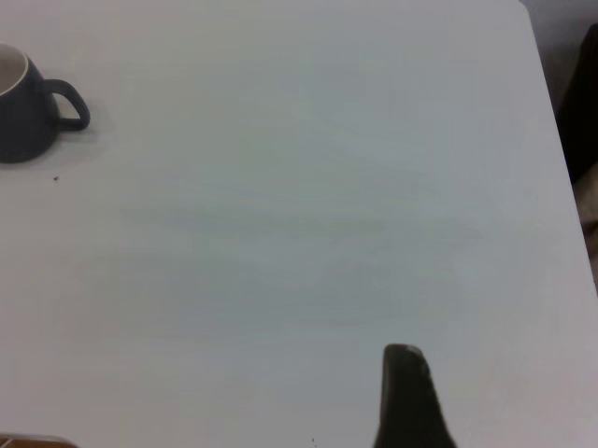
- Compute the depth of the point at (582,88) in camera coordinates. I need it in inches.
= 39.9
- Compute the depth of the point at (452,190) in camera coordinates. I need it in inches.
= 21.6
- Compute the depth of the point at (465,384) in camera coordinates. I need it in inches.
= 18.1
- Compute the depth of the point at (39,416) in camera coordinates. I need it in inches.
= 17.5
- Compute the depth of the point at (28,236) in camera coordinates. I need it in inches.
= 20.5
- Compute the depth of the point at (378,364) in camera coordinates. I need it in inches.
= 18.3
